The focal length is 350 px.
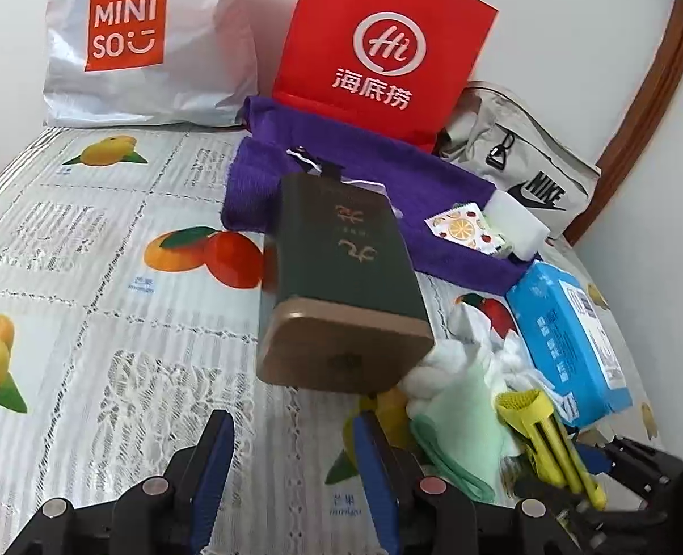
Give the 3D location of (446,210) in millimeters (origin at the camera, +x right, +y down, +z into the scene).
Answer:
(129, -85, 411)

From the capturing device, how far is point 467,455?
0.164 metres

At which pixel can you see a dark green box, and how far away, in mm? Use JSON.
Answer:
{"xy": [345, 283], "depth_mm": 161}

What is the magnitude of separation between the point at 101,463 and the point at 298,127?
1.244 ft

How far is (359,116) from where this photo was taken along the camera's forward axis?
41.0 cm

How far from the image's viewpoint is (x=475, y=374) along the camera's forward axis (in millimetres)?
193

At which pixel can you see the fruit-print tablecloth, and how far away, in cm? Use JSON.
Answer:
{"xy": [72, 289], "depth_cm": 16.5}

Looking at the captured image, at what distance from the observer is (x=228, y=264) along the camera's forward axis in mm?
224

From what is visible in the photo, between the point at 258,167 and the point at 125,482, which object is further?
the point at 258,167

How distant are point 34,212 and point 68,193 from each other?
0.113ft

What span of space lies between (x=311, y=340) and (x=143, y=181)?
0.710ft

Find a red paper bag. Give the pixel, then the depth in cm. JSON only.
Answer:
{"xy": [384, 45], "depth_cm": 34.4}

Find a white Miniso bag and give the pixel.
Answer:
(140, 33)

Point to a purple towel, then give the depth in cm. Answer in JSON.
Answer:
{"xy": [356, 175], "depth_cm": 38.0}

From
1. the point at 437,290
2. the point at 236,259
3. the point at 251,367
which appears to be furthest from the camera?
the point at 437,290

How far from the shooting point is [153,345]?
0.164m

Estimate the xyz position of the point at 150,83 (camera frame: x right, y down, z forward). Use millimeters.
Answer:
(-176, -201, 267)

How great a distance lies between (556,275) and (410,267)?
7.82 inches

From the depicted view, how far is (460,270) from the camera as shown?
302mm

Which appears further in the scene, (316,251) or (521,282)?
(521,282)

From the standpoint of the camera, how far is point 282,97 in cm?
38.8

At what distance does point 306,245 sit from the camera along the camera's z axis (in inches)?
6.70

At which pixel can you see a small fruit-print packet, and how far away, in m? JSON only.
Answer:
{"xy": [464, 229], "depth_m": 0.351}
